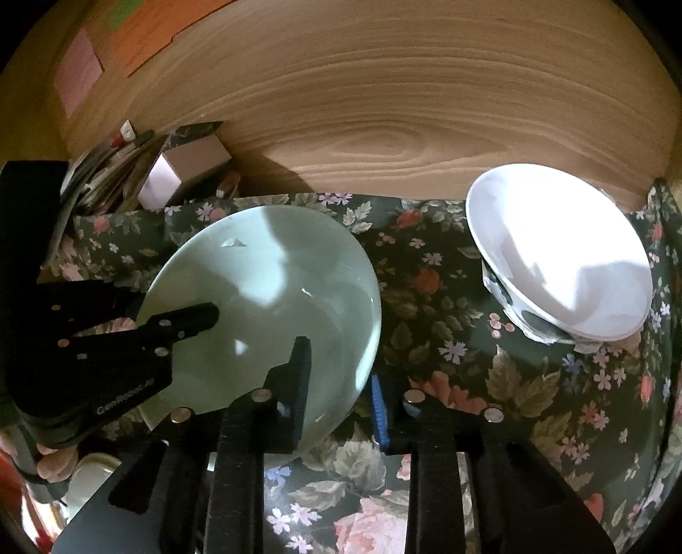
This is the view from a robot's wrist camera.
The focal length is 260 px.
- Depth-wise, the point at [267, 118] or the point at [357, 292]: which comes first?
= point at [357, 292]
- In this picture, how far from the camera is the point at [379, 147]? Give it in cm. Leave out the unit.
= 19.1
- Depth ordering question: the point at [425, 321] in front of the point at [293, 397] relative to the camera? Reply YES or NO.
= NO.
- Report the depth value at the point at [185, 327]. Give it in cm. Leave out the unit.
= 13.8
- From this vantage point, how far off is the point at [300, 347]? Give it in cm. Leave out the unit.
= 10.8
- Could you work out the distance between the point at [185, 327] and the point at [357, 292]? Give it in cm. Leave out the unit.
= 10.3
